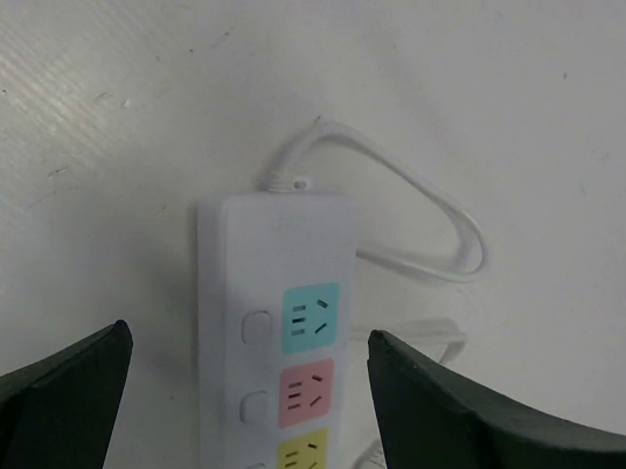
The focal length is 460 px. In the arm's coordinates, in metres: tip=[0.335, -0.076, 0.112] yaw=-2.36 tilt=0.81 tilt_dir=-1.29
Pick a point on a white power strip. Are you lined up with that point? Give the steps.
White power strip: pixel (276, 253)
Spot straight below the gripper: (168, 282)
Error right in the image ≈ 0.042 m
Error up in the image ≈ 0.018 m
Image right, in the arm's axes = (cos(yaw), sin(yaw)) = (cos(-2.36), sin(-2.36)) = (-0.710, -0.704)
Image up, in the arm's axes = (-sin(yaw), cos(yaw)) = (0.704, -0.710)
Move = error right · image right + error up · image up = 0.042 · (-0.710, -0.704) + 0.018 · (0.704, -0.710) = (-0.017, -0.042) m
New position = tip + move = (0.335, -0.076) + (-0.017, -0.042) = (0.318, -0.118) m
Distance to move = √((-0.017)² + (-0.042)²) = 0.045 m
Lined up (within 0.02 m)? 0.045 ≥ 0.02, so no
